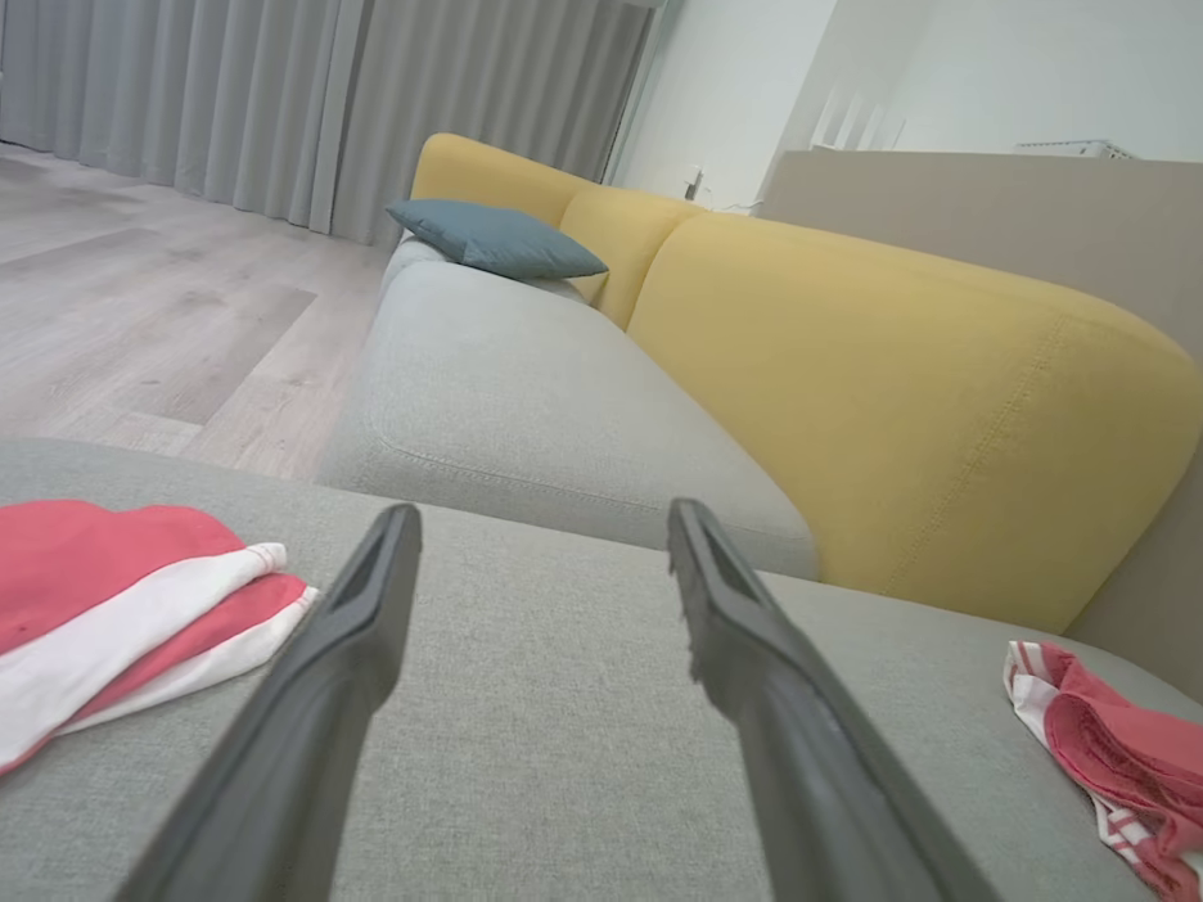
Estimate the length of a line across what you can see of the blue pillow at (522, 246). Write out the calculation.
Physical span: about 64.7 cm
Edges: (387, 208), (605, 270)
Apparent span = sqrt((605 - 387)^2 + (270 - 208)^2) = 227 px
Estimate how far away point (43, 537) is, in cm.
25.6
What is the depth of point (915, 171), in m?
1.23
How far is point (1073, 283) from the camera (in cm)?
87.4
